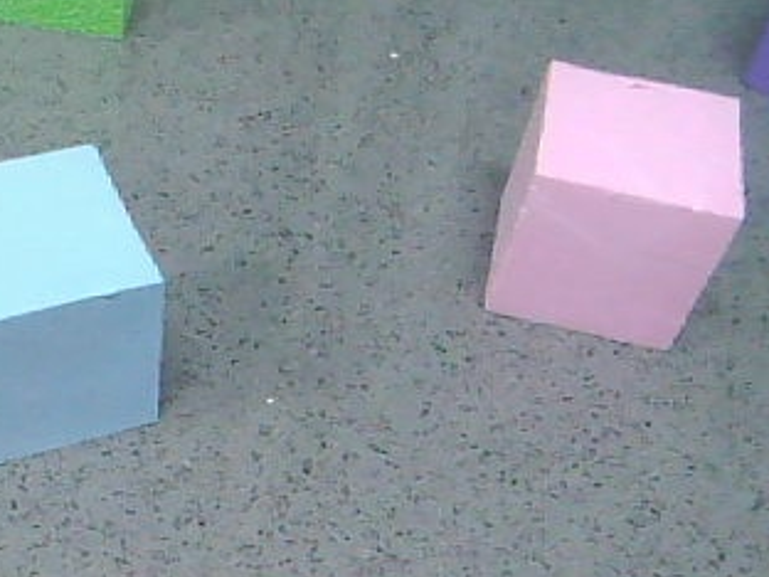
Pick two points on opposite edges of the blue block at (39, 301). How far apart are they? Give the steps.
Physical size ≈ 8.2 cm
Edge pixels: (11, 160), (68, 443)
Apparent size = √((68 − 11)² + (443 − 160)²) = 289 px
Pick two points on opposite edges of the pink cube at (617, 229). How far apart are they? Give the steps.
Physical size ≈ 8.1 cm
Edge pixels: (595, 333), (649, 82)
Apparent size = √((649 − 595)² + (333 − 82)²) = 257 px
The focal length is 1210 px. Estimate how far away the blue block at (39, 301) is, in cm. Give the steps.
Distance from the camera = focal length × physical size / apparent size = 1210 × 8.2 / 289 = 34.3 cm
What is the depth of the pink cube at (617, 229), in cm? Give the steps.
Distance from the camera = focal length × physical size / apparent size = 1210 × 8.1 / 257 = 38.1 cm
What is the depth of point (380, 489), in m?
0.36
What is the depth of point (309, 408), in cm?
37.8
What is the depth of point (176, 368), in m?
0.38
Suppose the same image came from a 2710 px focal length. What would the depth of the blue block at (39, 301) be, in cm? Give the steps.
Distance from the camera = focal length × physical size / apparent size = 2710 × 8.2 / 289 = 76.9 cm
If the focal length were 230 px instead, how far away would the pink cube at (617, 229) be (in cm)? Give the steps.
Distance from the camera = focal length × physical size / apparent size = 230 × 8.1 / 257 = 7.2 cm
